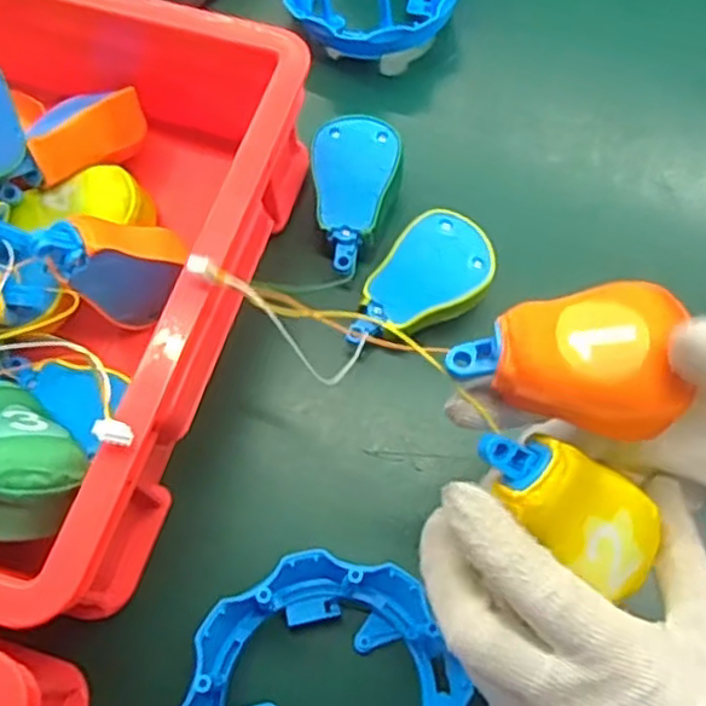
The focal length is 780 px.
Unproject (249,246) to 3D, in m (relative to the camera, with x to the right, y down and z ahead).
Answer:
(-0.045, -0.050, 0.354)

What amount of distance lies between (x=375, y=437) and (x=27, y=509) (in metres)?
0.15

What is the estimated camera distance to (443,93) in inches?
17.84

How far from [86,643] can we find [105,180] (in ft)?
0.68

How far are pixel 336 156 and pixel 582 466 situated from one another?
21.2 centimetres

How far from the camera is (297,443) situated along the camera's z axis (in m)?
0.37

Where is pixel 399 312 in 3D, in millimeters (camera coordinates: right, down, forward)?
(23, -20, 365)

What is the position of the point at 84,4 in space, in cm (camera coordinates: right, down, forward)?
(-12.4, -16.4, 36.2)

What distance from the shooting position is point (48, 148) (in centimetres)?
37.3

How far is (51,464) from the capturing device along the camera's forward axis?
298 millimetres

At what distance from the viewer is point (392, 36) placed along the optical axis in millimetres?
417

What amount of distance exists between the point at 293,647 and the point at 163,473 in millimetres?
94

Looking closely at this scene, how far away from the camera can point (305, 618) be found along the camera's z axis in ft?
1.09

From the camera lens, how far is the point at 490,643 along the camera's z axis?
24.2 centimetres

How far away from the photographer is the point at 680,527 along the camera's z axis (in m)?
0.27

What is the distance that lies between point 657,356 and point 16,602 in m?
0.22

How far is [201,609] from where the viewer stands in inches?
13.84

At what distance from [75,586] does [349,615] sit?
0.376ft
